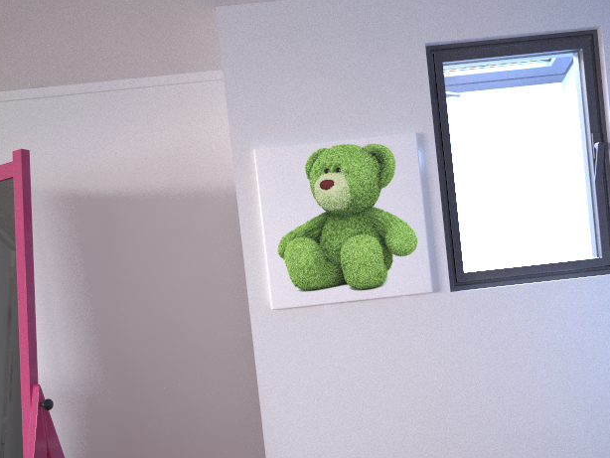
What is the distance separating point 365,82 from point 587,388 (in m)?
1.06

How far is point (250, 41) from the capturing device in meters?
2.47

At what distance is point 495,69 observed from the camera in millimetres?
2541

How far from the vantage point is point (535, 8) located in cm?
249

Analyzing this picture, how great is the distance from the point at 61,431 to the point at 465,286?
4.42ft

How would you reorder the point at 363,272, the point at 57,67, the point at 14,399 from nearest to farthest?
the point at 14,399 < the point at 363,272 < the point at 57,67

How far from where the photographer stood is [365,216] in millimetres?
2430

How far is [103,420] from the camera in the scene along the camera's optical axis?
2.76 meters

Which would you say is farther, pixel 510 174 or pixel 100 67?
pixel 100 67

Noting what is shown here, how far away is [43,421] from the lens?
2168 mm

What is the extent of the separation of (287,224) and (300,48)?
483 millimetres

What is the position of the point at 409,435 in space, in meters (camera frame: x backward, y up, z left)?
(-2.41, -0.58, -0.29)

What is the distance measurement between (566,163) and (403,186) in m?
0.49

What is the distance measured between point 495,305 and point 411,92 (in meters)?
0.63

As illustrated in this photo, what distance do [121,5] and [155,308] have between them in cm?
92

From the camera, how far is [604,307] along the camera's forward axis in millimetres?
2446

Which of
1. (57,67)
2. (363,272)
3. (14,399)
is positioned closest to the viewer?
(14,399)

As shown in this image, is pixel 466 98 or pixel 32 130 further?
pixel 32 130

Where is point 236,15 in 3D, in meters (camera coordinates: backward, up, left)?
(-2.47, 0.58, 0.18)

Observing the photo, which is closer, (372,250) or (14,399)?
(14,399)

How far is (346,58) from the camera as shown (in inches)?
97.4

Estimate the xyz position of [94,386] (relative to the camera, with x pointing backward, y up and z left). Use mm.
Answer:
(-2764, -500, 666)

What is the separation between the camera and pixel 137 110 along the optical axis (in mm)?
2821
